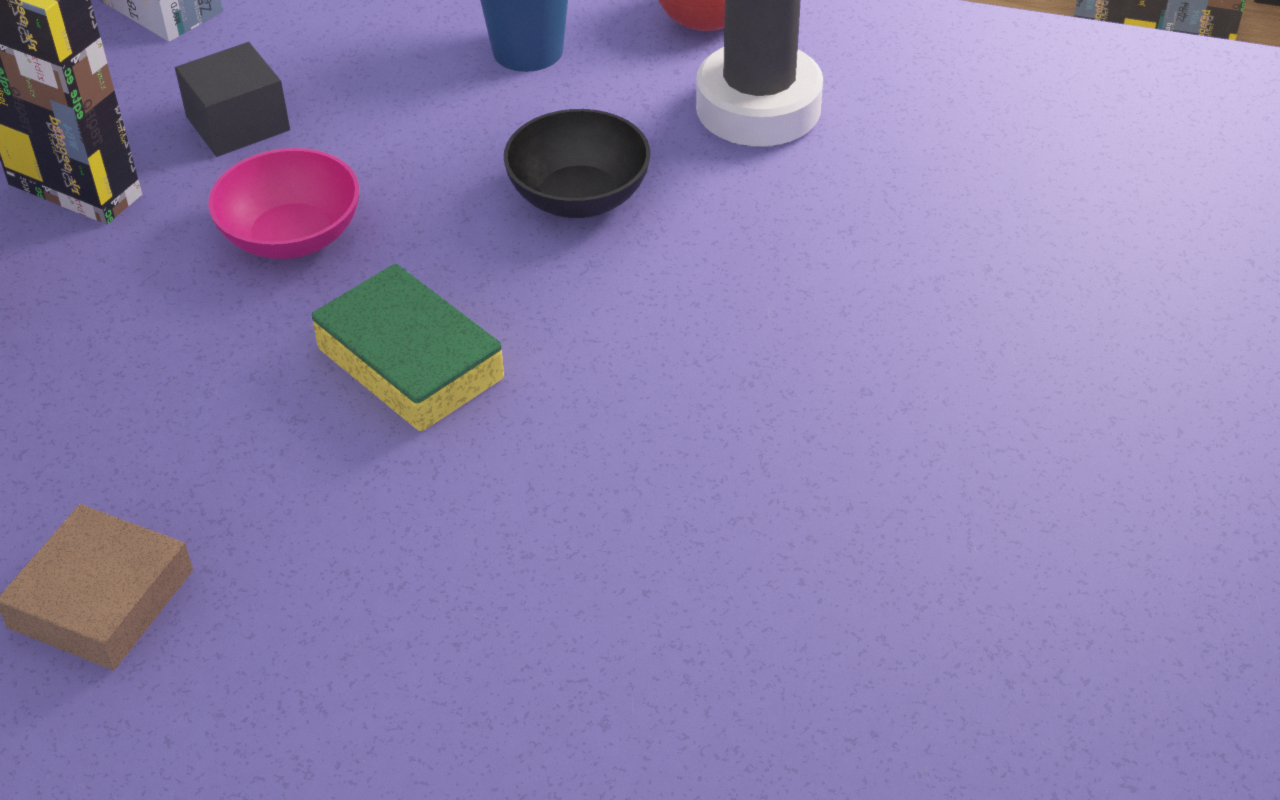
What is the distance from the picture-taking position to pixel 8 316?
1.25m

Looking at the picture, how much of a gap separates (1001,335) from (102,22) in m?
0.78

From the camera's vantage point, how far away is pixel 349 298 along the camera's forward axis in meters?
1.21

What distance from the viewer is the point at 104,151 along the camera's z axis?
128.7 cm

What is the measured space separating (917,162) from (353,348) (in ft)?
1.48

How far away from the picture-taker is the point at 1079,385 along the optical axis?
47.05 inches

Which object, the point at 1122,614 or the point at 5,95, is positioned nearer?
the point at 1122,614

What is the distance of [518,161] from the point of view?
52.34 inches

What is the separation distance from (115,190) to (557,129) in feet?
1.05

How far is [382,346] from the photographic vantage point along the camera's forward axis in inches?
46.53

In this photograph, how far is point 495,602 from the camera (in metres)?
1.08

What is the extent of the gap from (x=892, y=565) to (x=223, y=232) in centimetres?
51.5

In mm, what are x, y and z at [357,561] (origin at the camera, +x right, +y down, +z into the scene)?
(-169, 97, 1100)

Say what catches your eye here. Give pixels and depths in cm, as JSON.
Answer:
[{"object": "bowl", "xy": [285, 202], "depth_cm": 132.6}]

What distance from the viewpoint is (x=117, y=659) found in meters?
1.04

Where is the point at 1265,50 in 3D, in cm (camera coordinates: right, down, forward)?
(49.3, -27.5, 144.9)

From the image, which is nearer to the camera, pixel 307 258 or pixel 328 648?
pixel 328 648
